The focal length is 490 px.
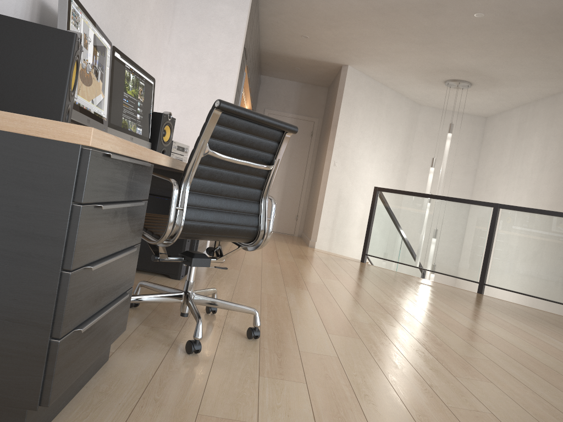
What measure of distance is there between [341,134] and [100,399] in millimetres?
6162

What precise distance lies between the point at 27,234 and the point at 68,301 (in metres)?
0.17

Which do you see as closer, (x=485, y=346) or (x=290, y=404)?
(x=290, y=404)

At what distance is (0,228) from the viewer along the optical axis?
1.07 meters

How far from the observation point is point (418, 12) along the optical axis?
484 centimetres

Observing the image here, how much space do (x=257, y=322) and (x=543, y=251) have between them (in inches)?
153

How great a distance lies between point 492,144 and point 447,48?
322 cm

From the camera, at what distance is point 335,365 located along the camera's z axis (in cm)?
208

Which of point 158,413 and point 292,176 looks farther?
point 292,176

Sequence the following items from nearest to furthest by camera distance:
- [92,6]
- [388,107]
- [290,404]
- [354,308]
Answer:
1. [290,404]
2. [92,6]
3. [354,308]
4. [388,107]

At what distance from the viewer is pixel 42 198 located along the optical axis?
3.50 ft

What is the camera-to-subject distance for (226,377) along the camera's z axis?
1.74m

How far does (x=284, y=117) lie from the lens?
8.63 metres

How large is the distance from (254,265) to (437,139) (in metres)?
5.56

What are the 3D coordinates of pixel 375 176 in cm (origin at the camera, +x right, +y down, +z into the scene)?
(155, -56, 801)

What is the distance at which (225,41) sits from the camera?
13.2 feet

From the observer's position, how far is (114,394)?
146 cm

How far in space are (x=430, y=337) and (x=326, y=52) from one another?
4753 millimetres

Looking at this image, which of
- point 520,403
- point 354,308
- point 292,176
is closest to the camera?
point 520,403

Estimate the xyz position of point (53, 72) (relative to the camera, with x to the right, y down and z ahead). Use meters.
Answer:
(-0.73, -0.45, 1.57)

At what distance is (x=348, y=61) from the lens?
6.89 meters

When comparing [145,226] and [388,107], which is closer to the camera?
[145,226]

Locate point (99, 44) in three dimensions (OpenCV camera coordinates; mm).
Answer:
(-835, -764, 2234)
